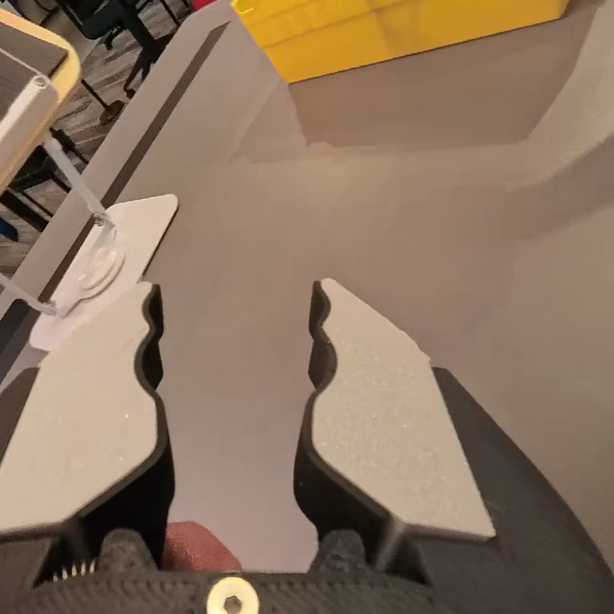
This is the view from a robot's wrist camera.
1. Please tell me the depth of the spot at pixel (384, 457) as seen from the camera.
A. 7.4 centimetres
B. 14.4 centimetres
A.
2. Please tell me the depth of the spot at pixel (30, 50) as seen from the camera.
A. 21.8 centimetres
B. 115.7 centimetres
C. 66.4 centimetres
D. 38.1 centimetres
D.
3. Please tell me the depth of the spot at pixel (5, 474) as seen from the camera.
A. 6.0 centimetres
B. 2.0 centimetres
C. 2.9 centimetres
D. 4.1 centimetres
A.
